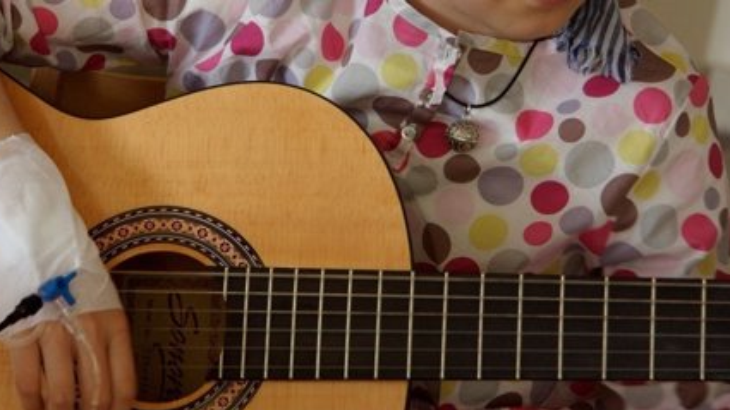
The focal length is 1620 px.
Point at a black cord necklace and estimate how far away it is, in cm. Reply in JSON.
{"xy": [466, 124], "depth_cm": 101.1}
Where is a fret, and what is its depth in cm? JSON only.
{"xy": [225, 337], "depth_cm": 94.1}
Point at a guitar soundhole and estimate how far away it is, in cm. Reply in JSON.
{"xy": [172, 323], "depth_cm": 95.5}
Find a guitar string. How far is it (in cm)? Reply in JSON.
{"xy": [389, 278], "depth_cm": 94.7}
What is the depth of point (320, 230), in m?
0.953
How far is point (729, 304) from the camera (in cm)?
97.0
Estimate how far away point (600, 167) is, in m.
1.021
